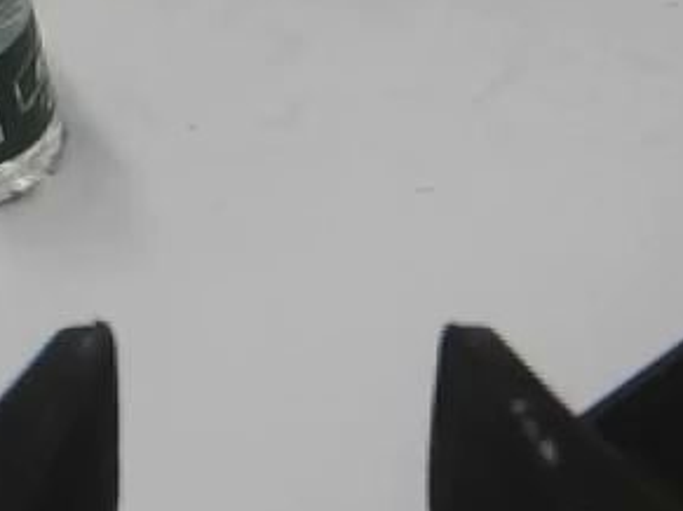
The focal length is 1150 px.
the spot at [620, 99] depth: 47 cm
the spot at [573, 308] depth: 41 cm
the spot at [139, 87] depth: 46 cm
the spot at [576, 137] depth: 45 cm
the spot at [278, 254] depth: 42 cm
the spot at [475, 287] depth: 41 cm
